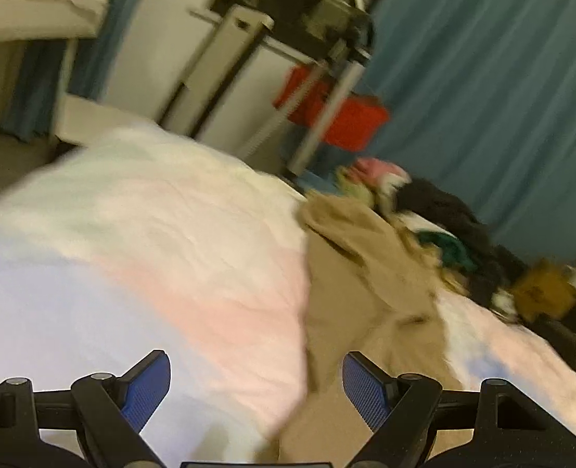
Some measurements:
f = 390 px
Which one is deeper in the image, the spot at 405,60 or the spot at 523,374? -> spot at 405,60
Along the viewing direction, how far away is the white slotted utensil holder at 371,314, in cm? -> no white slotted utensil holder visible
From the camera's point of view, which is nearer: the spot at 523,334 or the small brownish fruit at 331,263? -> small brownish fruit not visible
